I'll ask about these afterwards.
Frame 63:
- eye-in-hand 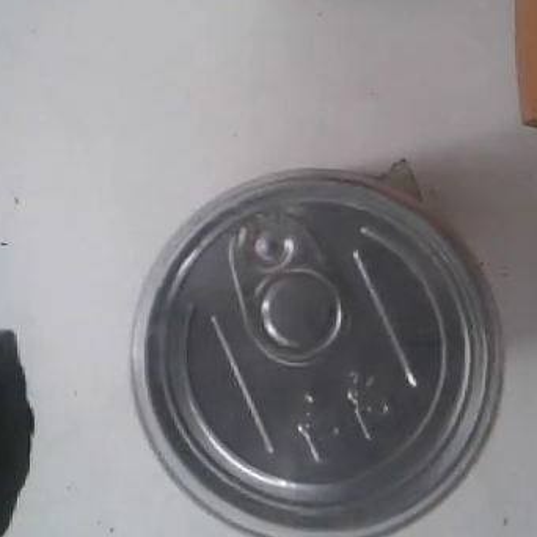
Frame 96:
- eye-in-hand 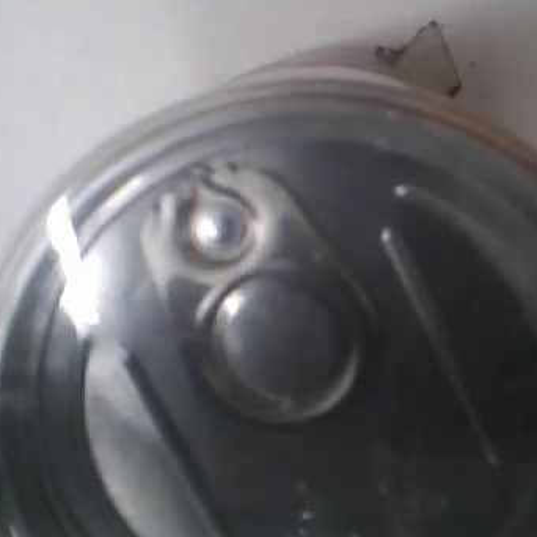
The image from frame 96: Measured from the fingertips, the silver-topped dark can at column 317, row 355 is 4 cm away.
